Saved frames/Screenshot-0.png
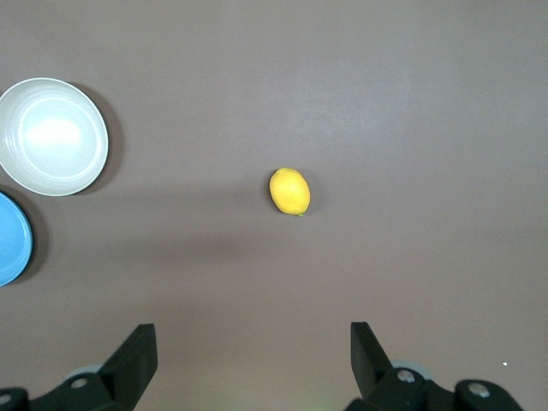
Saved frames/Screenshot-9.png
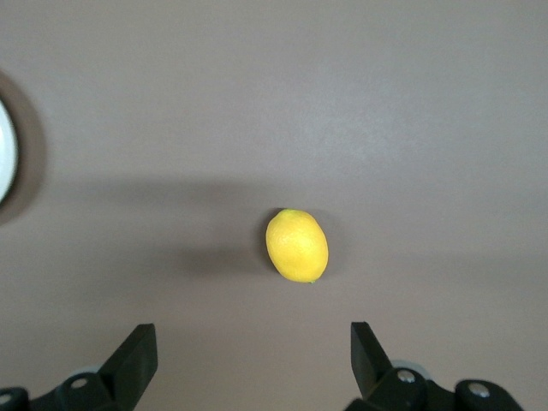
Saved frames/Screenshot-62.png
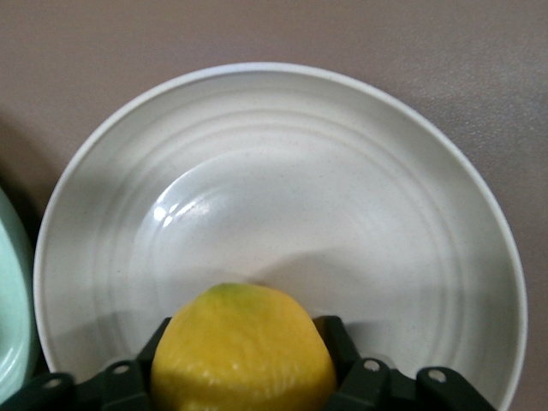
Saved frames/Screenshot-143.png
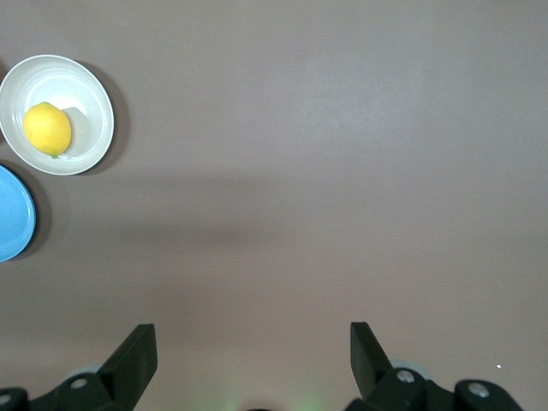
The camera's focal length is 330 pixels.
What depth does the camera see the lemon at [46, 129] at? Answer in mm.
533 mm

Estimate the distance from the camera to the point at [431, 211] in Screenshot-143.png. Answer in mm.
591 mm

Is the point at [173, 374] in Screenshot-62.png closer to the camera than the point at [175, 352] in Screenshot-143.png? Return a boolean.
true

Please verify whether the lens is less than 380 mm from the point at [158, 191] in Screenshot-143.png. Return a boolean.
false

